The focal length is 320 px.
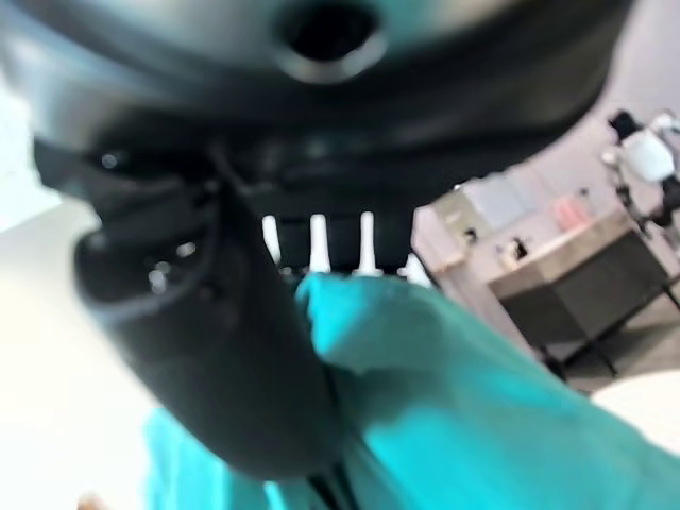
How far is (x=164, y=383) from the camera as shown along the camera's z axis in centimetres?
6.2

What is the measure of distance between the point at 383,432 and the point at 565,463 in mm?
48

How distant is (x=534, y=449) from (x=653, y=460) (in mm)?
35

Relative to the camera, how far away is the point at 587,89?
0.052 metres

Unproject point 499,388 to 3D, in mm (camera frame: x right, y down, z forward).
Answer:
(46, 35, 92)

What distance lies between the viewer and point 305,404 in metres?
0.081

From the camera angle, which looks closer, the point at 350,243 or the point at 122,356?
the point at 122,356

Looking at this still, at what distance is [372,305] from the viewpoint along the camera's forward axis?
0.103m

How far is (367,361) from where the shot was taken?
0.314 feet

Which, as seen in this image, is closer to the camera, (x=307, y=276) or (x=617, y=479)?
(x=617, y=479)

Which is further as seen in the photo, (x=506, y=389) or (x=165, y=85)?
(x=506, y=389)

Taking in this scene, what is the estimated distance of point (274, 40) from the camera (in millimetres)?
46

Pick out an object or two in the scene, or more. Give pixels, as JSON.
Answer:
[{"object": "teal cloth", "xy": [446, 404]}]

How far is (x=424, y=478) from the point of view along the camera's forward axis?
0.086 m

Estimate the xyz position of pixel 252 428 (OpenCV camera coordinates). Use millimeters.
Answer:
(-21, 39, 77)

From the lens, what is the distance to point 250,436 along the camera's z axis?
7.8 centimetres

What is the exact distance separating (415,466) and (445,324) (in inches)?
1.57

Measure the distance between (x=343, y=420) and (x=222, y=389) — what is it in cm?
4.3
